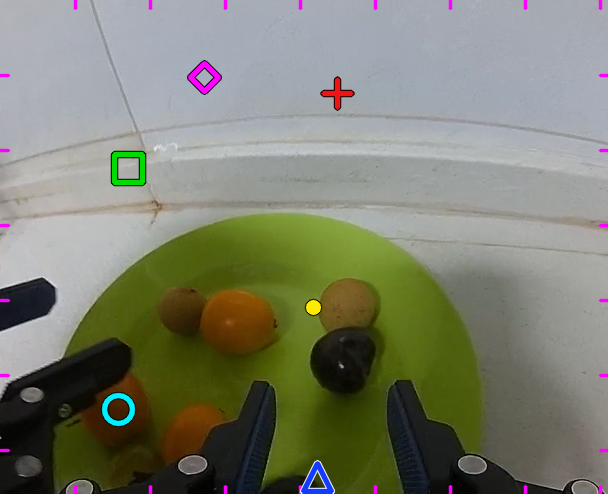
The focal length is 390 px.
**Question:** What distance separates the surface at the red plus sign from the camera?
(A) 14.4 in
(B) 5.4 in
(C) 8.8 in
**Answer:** (C) 8.8 in

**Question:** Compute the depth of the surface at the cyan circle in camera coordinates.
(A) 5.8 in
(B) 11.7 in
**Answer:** (A) 5.8 in

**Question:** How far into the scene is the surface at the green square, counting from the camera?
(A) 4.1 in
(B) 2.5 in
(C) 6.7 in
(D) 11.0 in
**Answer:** (D) 11.0 in

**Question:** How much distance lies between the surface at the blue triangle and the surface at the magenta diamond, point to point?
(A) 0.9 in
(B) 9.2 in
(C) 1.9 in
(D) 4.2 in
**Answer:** (B) 9.2 in

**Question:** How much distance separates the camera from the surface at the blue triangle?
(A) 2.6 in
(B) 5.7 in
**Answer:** (B) 5.7 in

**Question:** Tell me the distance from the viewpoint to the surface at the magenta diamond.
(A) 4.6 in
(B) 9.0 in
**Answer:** (B) 9.0 in

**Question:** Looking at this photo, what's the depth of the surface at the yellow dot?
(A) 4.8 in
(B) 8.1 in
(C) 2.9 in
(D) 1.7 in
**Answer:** (B) 8.1 in

